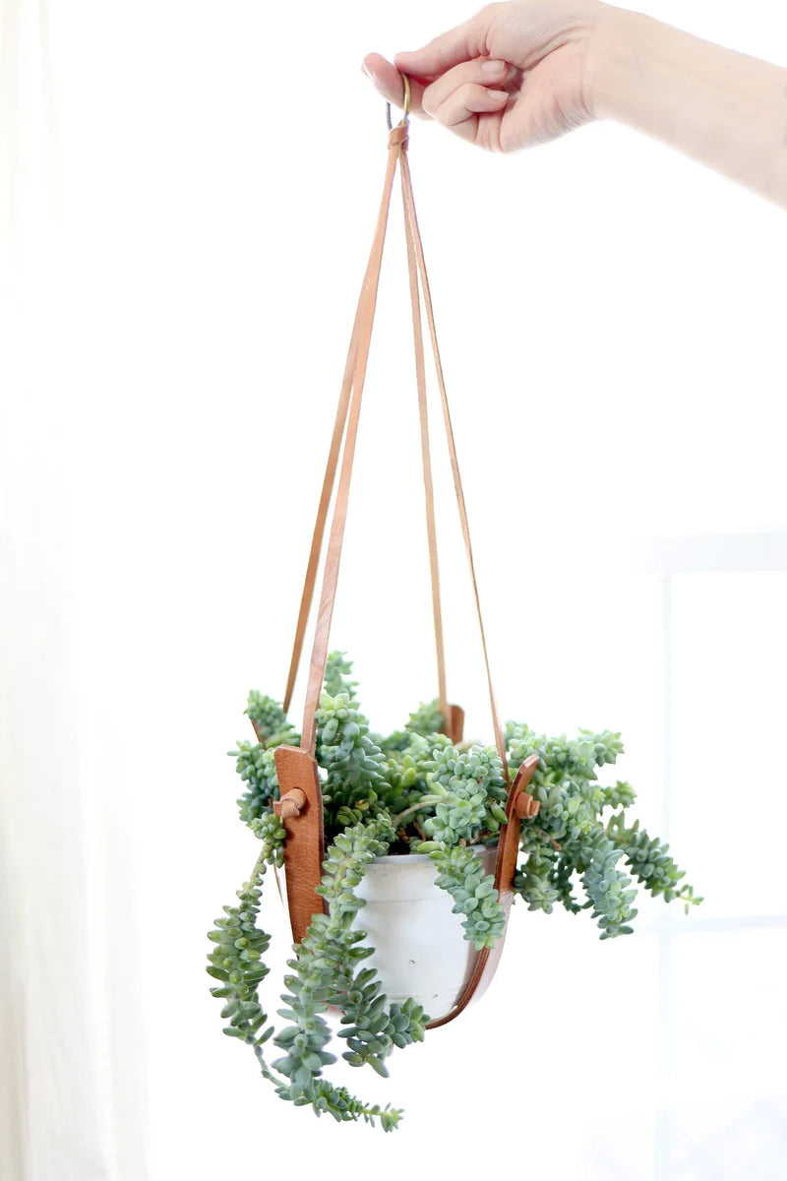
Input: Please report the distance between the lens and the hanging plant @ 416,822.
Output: Roughly 30.9 inches.
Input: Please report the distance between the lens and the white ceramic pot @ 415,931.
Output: Roughly 29.1 inches.
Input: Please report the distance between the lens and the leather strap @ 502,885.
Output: Roughly 29.1 inches.
